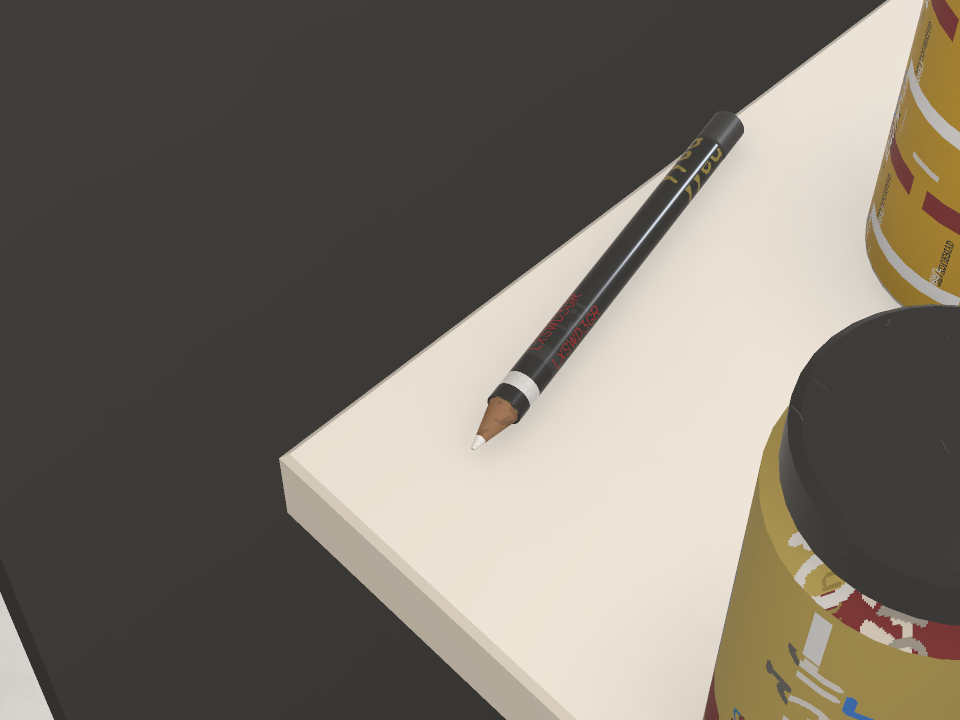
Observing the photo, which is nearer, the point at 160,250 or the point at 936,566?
the point at 936,566

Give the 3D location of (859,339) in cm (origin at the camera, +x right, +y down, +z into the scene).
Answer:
(6.5, -0.4, 31.1)

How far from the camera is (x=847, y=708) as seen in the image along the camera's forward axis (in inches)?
12.57

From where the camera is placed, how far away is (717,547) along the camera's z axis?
0.442m

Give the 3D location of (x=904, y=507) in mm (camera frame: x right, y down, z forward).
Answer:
(68, 24, 291)

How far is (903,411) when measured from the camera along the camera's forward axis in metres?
0.302

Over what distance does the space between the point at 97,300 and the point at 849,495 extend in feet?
1.596

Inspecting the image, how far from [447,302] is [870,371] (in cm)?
63.8

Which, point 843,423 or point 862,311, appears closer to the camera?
point 843,423

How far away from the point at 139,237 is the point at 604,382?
1.007 ft

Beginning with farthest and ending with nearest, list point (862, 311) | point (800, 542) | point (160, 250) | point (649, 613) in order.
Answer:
point (160, 250) → point (862, 311) → point (649, 613) → point (800, 542)

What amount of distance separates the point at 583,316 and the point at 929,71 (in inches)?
4.20

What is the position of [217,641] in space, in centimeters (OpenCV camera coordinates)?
(-14.1, 15.2, 98.1)

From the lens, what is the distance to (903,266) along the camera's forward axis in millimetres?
471

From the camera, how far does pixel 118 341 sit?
0.754 m

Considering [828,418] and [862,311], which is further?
[862,311]

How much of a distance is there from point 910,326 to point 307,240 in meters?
0.522

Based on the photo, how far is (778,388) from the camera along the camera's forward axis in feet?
1.542

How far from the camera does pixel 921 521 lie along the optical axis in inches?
11.39

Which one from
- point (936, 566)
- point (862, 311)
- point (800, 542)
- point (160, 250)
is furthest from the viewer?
point (160, 250)

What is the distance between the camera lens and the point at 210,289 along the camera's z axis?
77.9 centimetres

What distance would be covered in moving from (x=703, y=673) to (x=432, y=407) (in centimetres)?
9.9

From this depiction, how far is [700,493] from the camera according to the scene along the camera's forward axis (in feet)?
1.479
